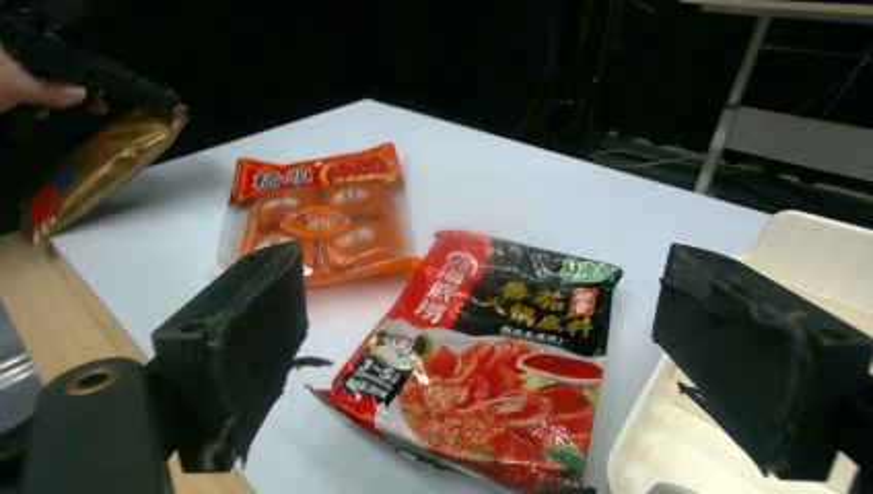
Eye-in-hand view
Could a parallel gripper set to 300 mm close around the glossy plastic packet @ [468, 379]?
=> yes
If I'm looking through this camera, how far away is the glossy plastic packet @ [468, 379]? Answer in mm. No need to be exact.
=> about 260 mm
